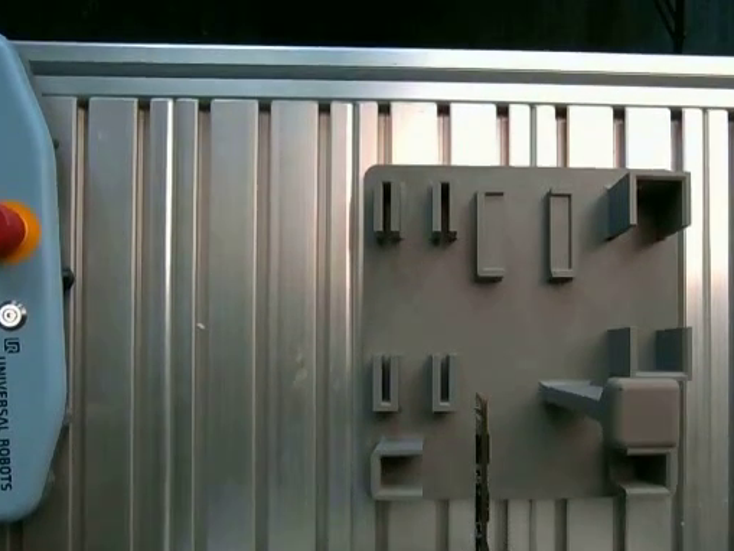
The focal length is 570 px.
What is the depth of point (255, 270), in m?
0.37
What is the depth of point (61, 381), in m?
0.34
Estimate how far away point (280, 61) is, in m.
0.38
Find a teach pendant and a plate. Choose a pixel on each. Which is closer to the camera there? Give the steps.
Teach pendant: at (13, 287), depth: about 33.4 cm
Plate: at (518, 310), depth: about 37.3 cm
Depths: 33.4 < 37.3
Answer: teach pendant
